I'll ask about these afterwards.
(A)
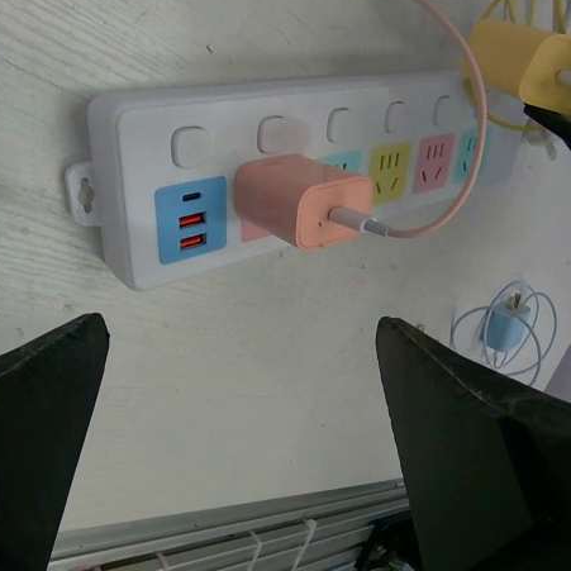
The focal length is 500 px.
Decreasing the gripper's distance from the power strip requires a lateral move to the left.
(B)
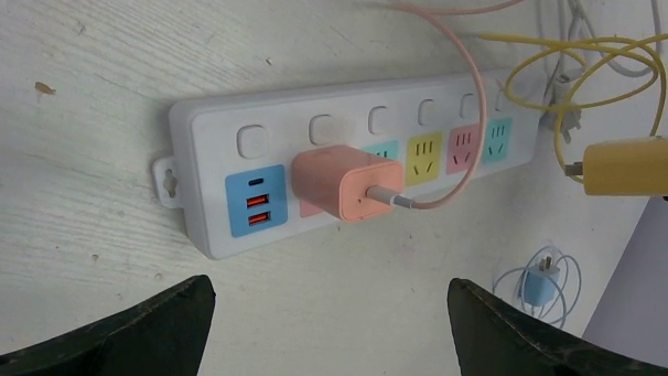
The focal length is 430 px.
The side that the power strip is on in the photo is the left.
